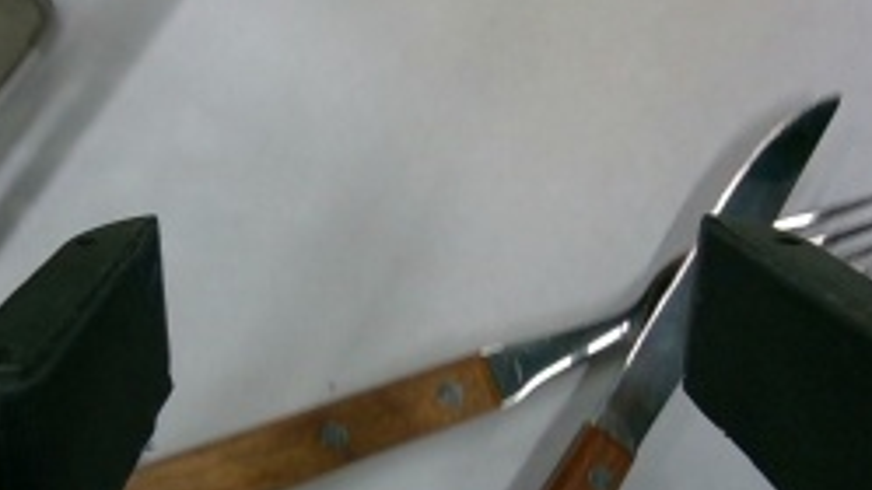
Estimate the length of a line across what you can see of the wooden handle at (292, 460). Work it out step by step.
Physical span ≈ 1.3 cm
Opposite edges: (279, 423), (301, 482)
Span in pixels = √((301 - 279)² + (482 - 423)²) = 63 px
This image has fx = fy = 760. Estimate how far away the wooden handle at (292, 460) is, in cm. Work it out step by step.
Distance from the camera = focal length × physical span / span in pixels = 760 × 1.3 / 63 = 15.7 cm
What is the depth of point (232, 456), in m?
0.163
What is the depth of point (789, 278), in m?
0.080
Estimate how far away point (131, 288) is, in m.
0.086
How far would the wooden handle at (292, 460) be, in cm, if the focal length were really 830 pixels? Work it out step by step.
Distance from the camera = focal length × physical span / span in pixels = 830 × 1.3 / 63 = 17.1 cm
